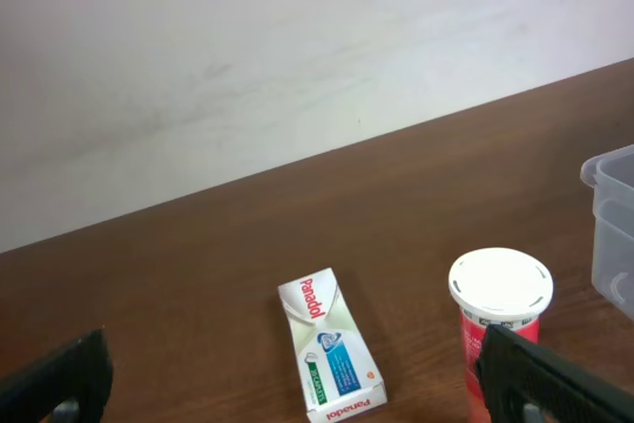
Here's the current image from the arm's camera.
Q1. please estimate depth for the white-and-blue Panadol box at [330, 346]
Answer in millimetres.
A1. 268

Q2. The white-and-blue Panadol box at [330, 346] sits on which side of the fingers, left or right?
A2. right

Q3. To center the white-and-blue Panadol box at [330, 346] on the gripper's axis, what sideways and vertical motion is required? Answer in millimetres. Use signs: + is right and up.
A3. (23, -131)

